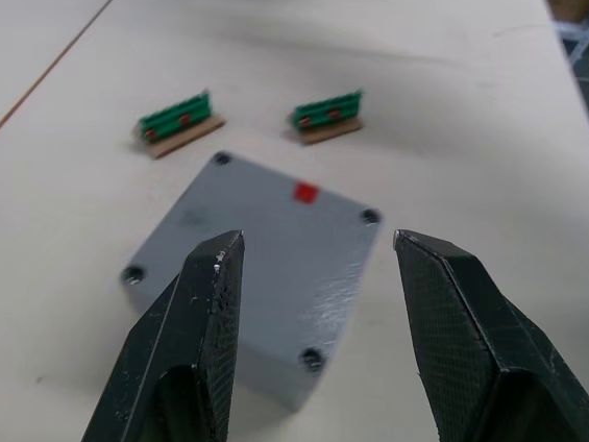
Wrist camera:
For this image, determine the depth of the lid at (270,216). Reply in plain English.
The distance from the camera to the lid at (270,216) comes out to 15.9cm.

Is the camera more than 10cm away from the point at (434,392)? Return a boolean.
false

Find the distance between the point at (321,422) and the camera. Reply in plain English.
In this image, the depth of the point at (321,422) is roughly 16.8cm.

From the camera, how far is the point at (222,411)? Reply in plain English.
The point at (222,411) is at a depth of 6.8cm.

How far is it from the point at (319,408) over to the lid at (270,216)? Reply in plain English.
Between the point at (319,408) and the lid at (270,216), the distance is 8.1cm.

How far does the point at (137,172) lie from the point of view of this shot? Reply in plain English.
The range from the camera to the point at (137,172) is 23.8cm.

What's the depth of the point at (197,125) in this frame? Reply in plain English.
Looking through the camera, the point at (197,125) is about 25.5cm away.

